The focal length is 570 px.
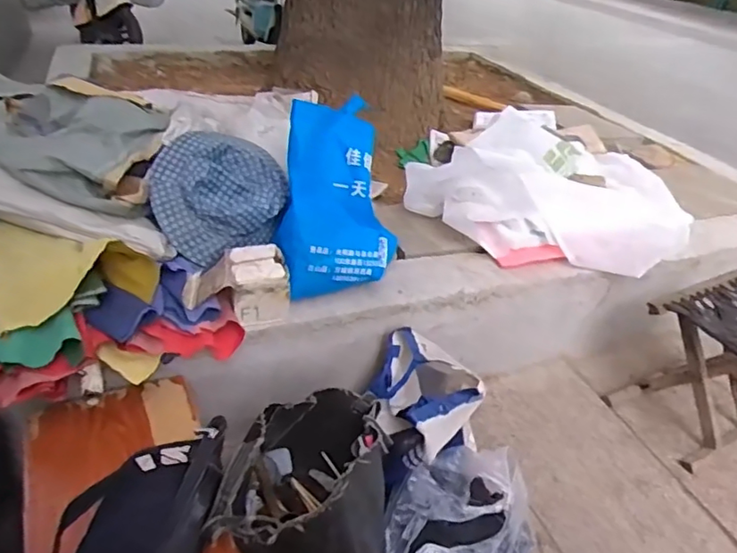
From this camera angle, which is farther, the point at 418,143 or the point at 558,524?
the point at 418,143

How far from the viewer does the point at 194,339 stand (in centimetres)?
103.5

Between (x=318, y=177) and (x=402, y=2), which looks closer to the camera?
(x=318, y=177)

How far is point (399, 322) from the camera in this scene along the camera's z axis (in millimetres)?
1213

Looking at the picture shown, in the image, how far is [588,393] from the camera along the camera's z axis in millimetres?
1340

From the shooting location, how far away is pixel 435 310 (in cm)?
122.6

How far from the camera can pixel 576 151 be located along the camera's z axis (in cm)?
151.8

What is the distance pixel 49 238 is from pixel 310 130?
0.658 metres

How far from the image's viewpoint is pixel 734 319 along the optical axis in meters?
1.179

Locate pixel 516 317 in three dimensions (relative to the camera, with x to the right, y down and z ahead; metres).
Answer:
(0.341, 0.094, 1.317)

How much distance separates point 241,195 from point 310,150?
215 millimetres

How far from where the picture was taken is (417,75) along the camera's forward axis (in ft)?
6.423

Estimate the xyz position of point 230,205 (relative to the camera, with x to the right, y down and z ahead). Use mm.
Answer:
(-293, -151, 1212)

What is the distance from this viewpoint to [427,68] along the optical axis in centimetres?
197.6

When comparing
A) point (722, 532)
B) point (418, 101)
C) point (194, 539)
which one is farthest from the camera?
point (418, 101)

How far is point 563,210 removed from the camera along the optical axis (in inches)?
51.58

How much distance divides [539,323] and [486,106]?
1.672m

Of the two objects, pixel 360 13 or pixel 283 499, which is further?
pixel 360 13

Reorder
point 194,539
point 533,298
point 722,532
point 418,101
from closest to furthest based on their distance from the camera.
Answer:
point 194,539
point 722,532
point 533,298
point 418,101

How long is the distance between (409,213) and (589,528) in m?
0.855

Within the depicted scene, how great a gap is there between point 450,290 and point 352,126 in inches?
15.78

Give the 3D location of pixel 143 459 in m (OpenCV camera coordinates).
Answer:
(-0.324, 0.263, 0.818)

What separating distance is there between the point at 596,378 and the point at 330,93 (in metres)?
1.257
